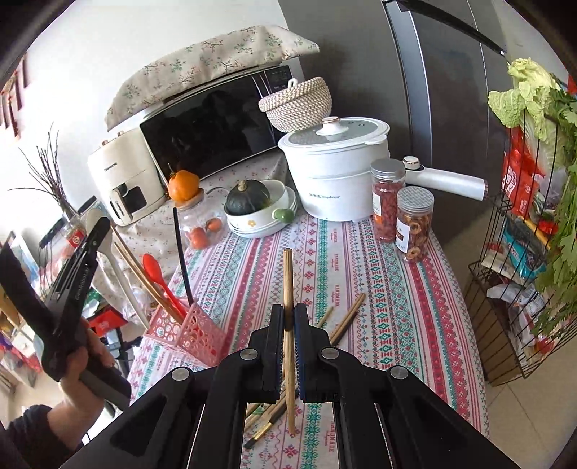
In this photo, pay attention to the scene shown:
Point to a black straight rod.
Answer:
(182, 260)

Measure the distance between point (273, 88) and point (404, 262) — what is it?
54.6 cm

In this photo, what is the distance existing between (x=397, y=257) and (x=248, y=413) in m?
0.341

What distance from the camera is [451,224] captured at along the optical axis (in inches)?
24.36

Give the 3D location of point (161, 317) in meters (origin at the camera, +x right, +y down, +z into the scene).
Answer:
(-0.195, 0.096, 0.286)

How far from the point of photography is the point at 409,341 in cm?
25.3

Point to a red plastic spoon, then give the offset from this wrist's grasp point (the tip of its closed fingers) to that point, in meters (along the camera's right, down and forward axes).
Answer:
[159,274], offset (-0.192, -0.006, 0.154)

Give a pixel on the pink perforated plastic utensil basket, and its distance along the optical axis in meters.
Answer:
(188,334), 0.257 meters

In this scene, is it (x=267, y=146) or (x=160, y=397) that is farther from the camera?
(x=267, y=146)

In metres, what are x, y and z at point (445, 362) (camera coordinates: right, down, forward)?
(0.200, 0.139, 0.210)

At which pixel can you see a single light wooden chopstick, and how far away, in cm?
[289,285], 12.9 cm

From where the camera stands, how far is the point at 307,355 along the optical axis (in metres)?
0.078

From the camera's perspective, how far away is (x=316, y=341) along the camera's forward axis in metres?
0.089

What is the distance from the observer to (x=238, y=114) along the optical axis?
0.511 metres

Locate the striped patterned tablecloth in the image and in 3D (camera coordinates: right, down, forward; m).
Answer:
(379,289), at (0.141, 0.056, 0.329)

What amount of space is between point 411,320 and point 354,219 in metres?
0.237

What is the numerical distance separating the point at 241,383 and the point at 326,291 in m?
0.300

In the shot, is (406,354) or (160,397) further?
(406,354)

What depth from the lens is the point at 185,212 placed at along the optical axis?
0.480 meters

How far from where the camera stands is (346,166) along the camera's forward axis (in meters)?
0.355

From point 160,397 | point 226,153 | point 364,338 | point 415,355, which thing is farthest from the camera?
point 226,153

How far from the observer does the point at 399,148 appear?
516 mm
